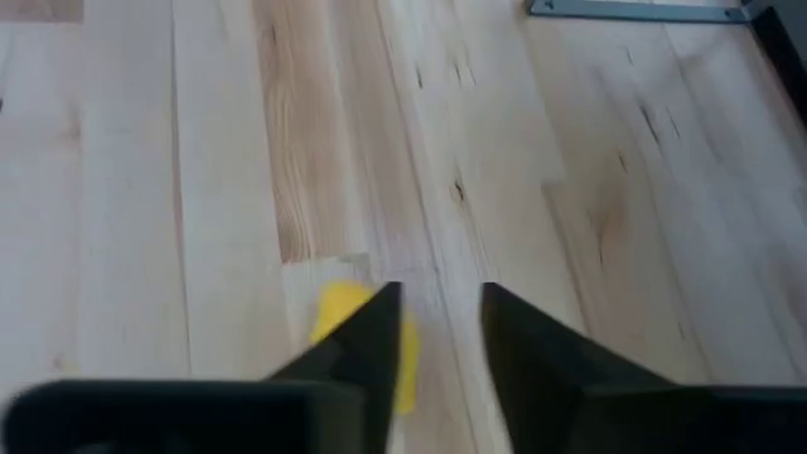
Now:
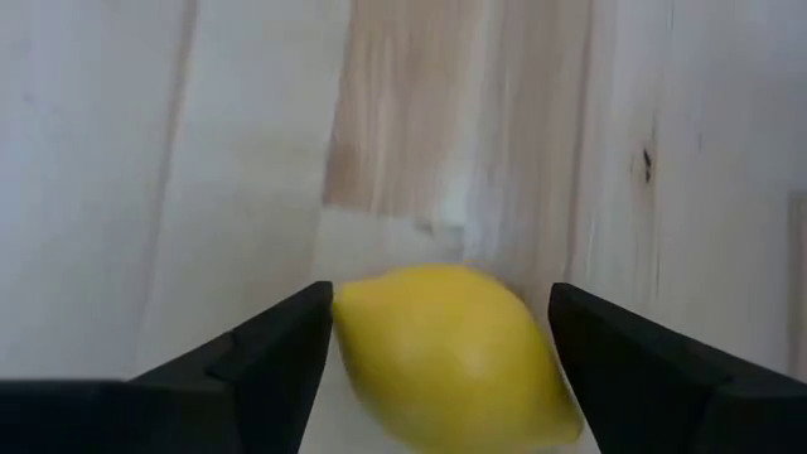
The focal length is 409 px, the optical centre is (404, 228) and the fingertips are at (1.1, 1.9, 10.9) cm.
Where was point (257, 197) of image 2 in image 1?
[242, 270]
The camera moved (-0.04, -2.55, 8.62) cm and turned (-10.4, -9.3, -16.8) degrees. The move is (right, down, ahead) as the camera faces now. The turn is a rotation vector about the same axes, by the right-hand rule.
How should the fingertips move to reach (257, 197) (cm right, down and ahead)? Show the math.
In image 1: (242, 270)
Lens distortion: small
Without the rotation = (242, 270) rotated by (10.4, 9.3, 16.8) degrees = (319, 159)
Disparity in x = 319 - 257 = 62 px
Pixels from centre = 319 - 404 = -85 px
Depth = (focal length * move right - pixels from centre * move ahead) / disparity = (409 * (-0.04) - (-85) * 8.62) / 62 = (-16.36 - (-732.7)) / 62 = 716.34 / 62 = 11.6 cm
Right of the camera = (x - centre x) * depth / focal length = (257 - 404) * 11.6 / 409 = -4.2 cm
Down from the camera = (y - centre y) * depth / focal length = (197 - 228) * 11.6 / 409 = -0.9 cm
Offset = (right, down, depth) - fingertips = (-4.2, -0.9, 11.6) - (1.1, 1.9, 10.9) = (-5.3, -2.8, 0.7) cm
Between the fingers? no
